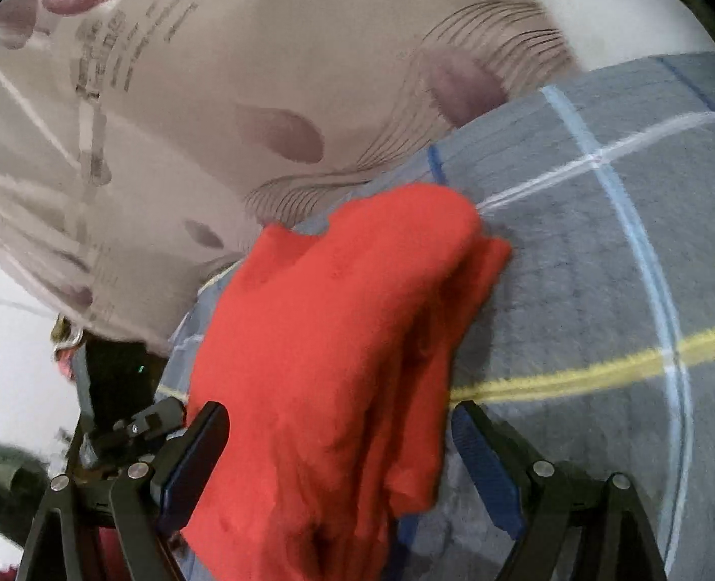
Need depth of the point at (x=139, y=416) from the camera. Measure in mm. Around 152 mm.
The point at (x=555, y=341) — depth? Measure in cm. Around 10.2 cm.
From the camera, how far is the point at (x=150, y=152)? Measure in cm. Around 28.4 cm.
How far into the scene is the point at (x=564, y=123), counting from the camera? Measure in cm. Around 13.5 cm.
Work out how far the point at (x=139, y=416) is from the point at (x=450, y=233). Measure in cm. Around 20.8 cm.
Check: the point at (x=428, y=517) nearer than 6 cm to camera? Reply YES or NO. NO.
